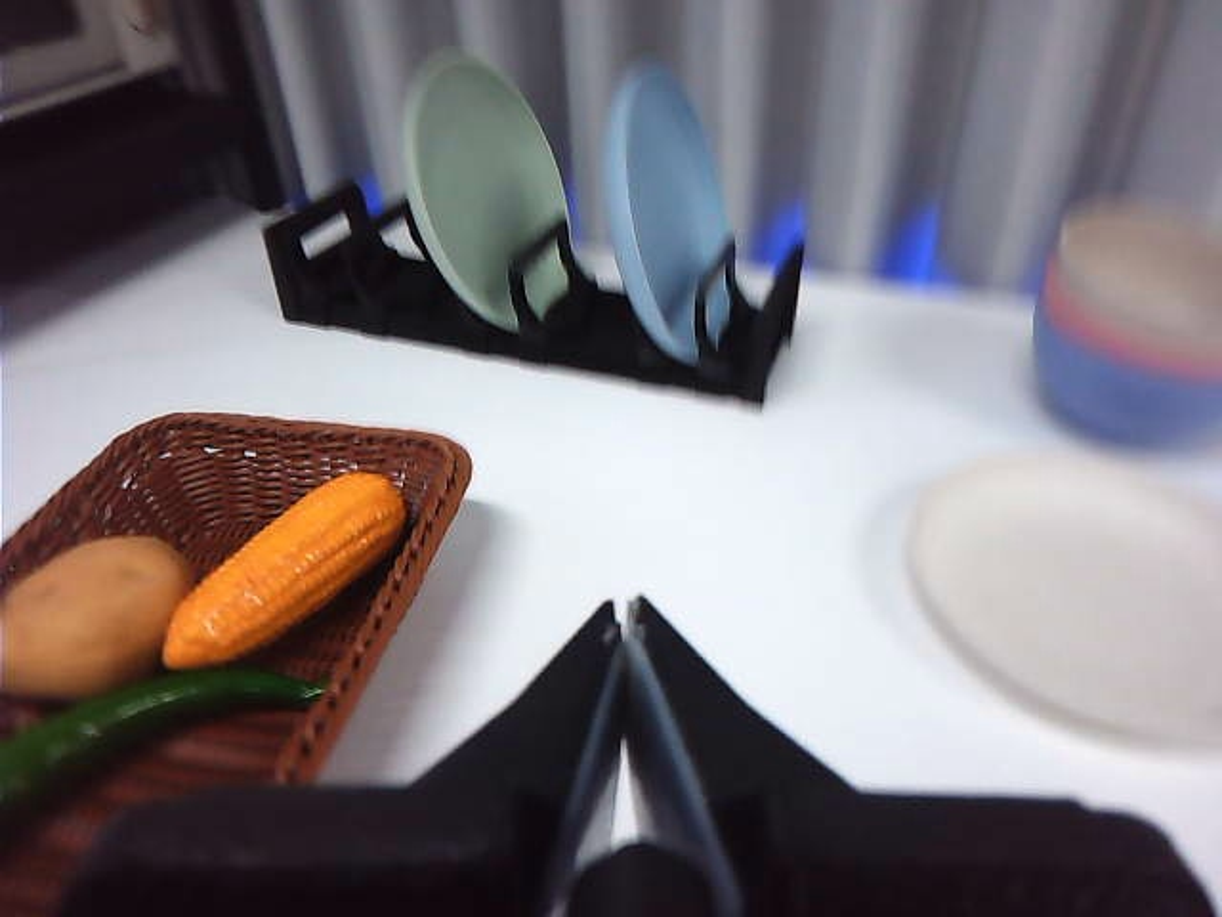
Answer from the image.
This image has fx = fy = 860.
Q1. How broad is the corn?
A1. 43 mm

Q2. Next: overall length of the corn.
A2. 126 mm

